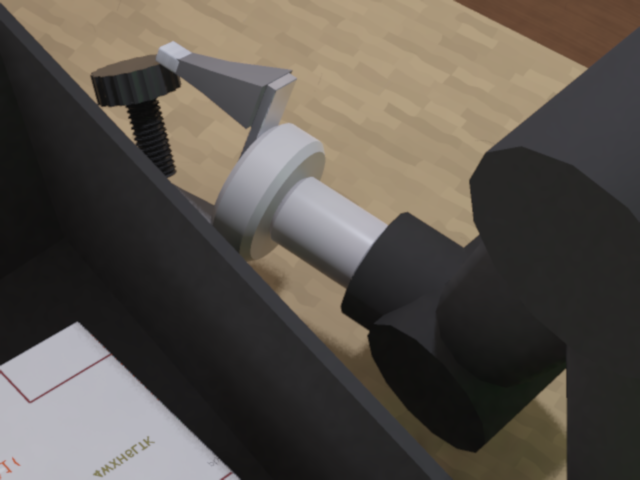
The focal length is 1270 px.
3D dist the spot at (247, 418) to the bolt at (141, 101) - 0.181 m
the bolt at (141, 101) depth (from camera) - 0.688 m
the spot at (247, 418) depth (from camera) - 0.682 m
